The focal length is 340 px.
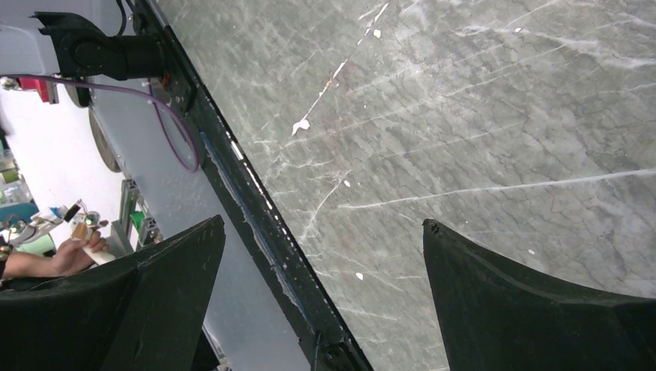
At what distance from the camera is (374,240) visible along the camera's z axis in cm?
34.0

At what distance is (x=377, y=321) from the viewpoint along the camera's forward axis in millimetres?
374

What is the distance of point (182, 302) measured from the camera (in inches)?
4.30

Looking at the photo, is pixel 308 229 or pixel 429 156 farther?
pixel 308 229

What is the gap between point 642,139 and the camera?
7.08 inches

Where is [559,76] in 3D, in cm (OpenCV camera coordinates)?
(13.3, -6.4, 19.7)

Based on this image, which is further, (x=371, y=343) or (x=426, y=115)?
(x=371, y=343)

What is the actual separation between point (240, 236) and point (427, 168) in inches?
14.01

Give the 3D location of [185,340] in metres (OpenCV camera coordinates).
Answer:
(-0.050, 0.052, 0.111)

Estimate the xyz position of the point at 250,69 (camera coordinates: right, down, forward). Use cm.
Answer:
(-10.0, -13.7, 39.9)

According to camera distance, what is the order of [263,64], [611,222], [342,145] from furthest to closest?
[263,64] > [342,145] > [611,222]

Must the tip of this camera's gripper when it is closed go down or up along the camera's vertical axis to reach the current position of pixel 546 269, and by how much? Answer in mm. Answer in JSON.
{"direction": "down", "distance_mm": 41}

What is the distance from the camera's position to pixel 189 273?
4.49 inches

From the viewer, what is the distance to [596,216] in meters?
0.20

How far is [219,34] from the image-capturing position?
422 millimetres

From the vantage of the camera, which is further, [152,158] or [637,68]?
[152,158]

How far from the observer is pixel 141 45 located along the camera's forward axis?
1.631 feet

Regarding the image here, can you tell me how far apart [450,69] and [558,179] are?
103 mm

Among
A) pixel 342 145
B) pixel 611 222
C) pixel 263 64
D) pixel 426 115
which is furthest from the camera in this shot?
pixel 263 64

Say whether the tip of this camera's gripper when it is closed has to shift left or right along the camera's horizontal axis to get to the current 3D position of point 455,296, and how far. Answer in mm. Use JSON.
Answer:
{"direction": "right", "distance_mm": 45}

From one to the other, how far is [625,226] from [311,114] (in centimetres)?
26.7

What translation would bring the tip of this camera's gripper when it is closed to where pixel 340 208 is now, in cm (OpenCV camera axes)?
(1.3, 0.7, 21.2)

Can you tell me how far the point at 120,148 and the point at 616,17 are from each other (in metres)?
1.00

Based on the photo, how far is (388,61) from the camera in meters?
0.27

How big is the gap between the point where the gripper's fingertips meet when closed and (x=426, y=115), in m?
0.15

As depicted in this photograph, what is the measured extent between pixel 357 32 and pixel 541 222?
0.672ft

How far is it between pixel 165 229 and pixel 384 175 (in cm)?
69.0
